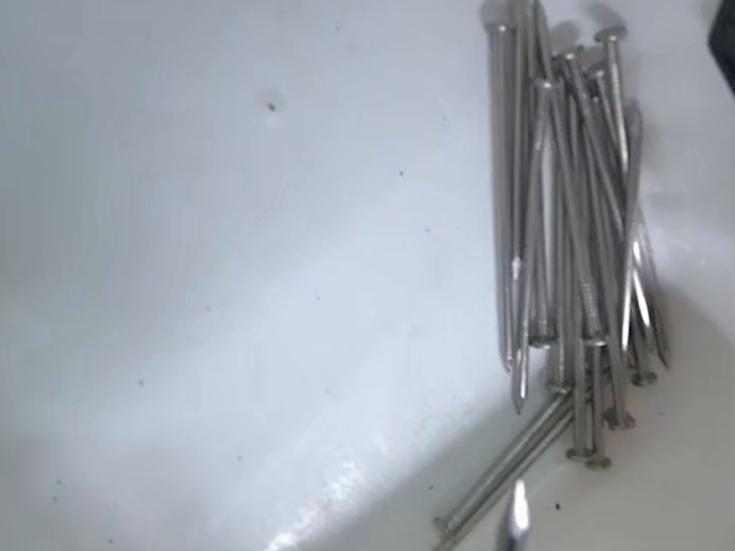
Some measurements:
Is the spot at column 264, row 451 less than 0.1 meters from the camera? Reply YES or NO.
NO
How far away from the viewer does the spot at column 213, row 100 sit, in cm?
approx. 16.5 centimeters
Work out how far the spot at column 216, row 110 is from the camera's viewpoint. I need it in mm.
approx. 165 millimeters
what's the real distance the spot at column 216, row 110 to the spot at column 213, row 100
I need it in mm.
approx. 2 millimeters
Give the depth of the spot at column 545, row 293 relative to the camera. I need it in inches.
approx. 6.9 inches
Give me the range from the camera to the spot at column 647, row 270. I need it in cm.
approx. 17.2 centimeters
